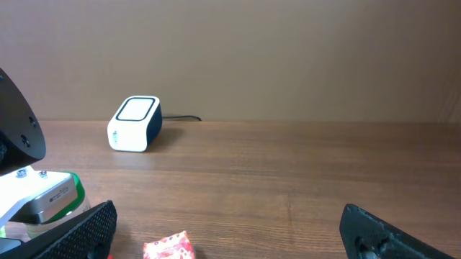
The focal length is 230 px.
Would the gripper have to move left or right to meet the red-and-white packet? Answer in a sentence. To line up with the red-and-white packet, the gripper must shift left.
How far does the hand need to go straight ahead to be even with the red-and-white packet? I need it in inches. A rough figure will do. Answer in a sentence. Along where the gripper points, the separation between its tips and the red-and-white packet is 4in.
